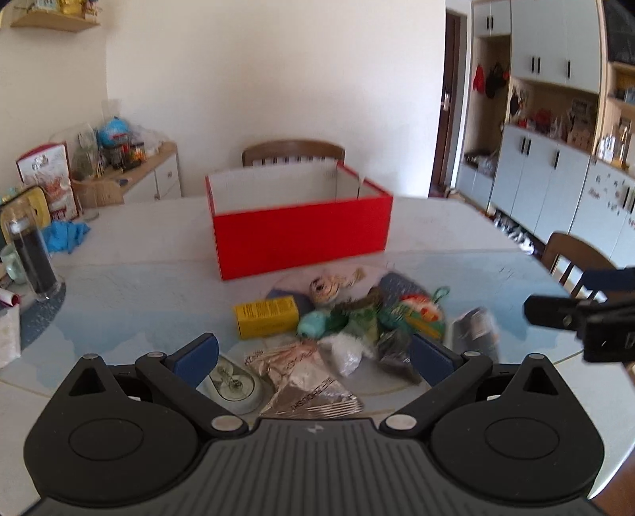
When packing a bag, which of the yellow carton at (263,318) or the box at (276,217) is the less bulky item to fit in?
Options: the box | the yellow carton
the yellow carton
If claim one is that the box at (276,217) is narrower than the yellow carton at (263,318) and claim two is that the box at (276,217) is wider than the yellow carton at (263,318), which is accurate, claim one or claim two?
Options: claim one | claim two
claim two
